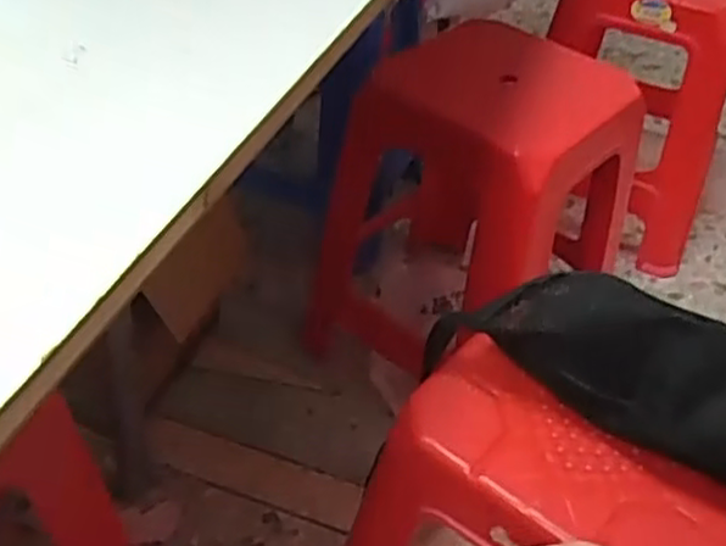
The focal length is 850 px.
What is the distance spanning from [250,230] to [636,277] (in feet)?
2.22

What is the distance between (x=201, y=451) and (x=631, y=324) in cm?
69.4

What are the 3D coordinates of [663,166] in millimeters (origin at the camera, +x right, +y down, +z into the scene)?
(489, -174, 1389)

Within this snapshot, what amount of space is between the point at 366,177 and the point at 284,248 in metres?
0.28

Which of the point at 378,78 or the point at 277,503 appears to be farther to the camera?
the point at 277,503

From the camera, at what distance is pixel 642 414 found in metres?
0.63

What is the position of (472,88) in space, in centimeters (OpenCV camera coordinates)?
(12.8, -21.7, 100.2)

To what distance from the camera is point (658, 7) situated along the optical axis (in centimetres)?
124.7

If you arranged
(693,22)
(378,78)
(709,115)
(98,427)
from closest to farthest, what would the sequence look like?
(378,78) → (98,427) → (693,22) → (709,115)

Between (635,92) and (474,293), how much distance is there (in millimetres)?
345

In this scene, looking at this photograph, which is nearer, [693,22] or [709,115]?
[693,22]

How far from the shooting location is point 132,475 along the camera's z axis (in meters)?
1.08

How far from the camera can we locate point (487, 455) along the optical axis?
0.65 m

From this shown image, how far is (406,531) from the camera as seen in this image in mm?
708

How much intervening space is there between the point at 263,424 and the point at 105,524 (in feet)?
1.47

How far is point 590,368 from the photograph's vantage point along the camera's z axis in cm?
64.1

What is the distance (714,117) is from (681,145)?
0.08m

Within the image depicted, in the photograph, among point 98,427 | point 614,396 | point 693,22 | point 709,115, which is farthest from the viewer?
point 709,115

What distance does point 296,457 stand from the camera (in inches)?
45.66

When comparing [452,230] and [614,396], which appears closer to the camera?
[614,396]

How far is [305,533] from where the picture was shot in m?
1.06

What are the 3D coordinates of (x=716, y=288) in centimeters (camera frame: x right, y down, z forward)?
(60.2, 2.6, 145.3)

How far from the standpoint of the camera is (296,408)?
1210 mm
